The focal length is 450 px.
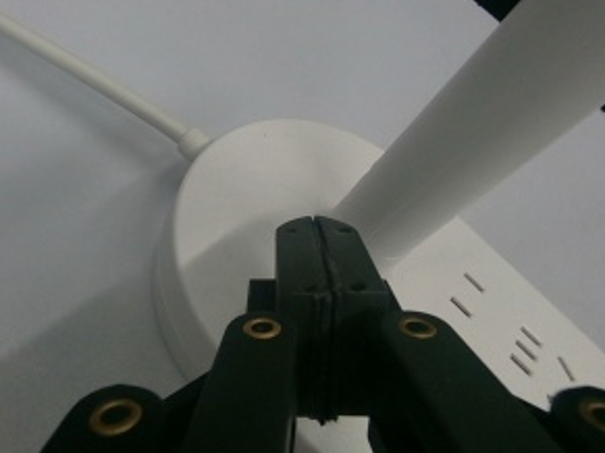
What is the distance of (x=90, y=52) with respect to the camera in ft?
0.560

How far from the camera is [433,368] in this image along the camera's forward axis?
0.063 meters

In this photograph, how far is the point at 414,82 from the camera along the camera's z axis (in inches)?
10.30

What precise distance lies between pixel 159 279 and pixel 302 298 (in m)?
0.061

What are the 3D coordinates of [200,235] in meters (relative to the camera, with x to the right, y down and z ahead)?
(-0.026, 0.002, 0.115)

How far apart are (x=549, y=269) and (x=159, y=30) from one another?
0.213m

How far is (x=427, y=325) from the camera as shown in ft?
0.240

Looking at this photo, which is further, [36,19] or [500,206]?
[500,206]

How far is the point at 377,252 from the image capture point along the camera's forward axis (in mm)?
100

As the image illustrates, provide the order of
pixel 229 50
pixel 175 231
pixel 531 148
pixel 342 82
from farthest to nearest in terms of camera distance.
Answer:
1. pixel 342 82
2. pixel 229 50
3. pixel 175 231
4. pixel 531 148

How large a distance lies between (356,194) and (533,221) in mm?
179

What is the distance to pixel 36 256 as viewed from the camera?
0.401 feet

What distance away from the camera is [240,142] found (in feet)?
0.451

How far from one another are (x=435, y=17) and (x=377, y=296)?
11.80 inches

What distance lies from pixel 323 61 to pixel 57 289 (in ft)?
0.567

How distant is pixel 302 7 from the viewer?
0.832 feet

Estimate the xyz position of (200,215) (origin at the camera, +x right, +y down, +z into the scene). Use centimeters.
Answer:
(-2.7, -0.3, 11.8)

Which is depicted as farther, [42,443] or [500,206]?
[500,206]

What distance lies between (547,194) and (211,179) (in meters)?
0.210

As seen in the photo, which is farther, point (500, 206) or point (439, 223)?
point (500, 206)

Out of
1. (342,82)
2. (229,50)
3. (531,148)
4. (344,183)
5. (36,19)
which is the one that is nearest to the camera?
(531,148)

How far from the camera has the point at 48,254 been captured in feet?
0.407

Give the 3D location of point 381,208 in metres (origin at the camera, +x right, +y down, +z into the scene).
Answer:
(0.015, -0.003, 0.090)
